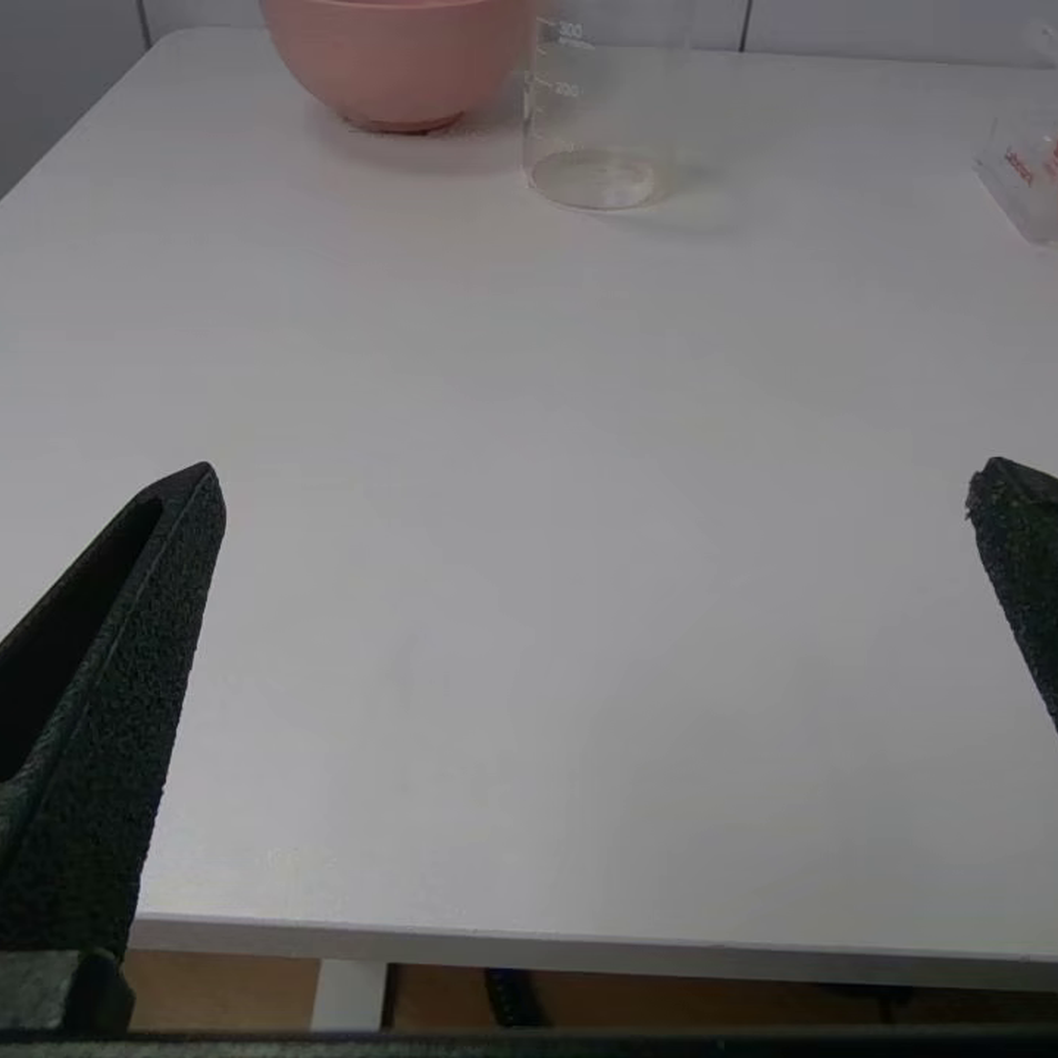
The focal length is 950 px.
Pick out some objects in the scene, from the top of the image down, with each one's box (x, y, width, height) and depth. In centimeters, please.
pink bowl: [262, 0, 270, 132], 46.1 cm
clear glass beaker: [523, 0, 172, 210], 42.7 cm

